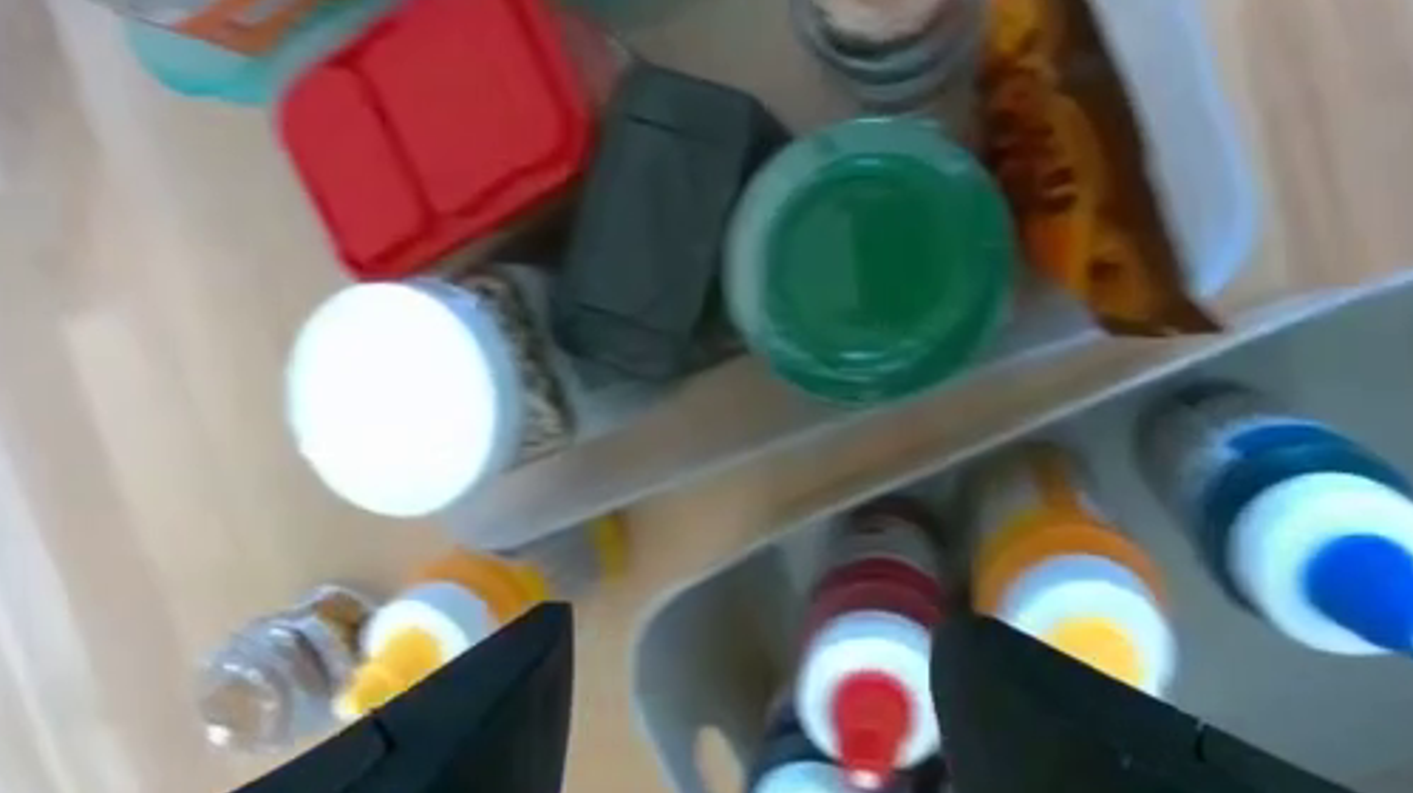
Left/right direction to push the white-capped jar at (409, 392) to the green-lidded jar at (867, 250): right.
Since the green-lidded jar at (867, 250) won't move, the yellow-capped bottle must go to the right in the image to meet it.
In image terms, the vertical direction the yellow-capped bottle must move to reach the white-capped jar at (409, 392) is up.
The yellow-capped bottle is the target; the vertical direction the green-lidded jar at (867, 250) needs to travel in the image is down.
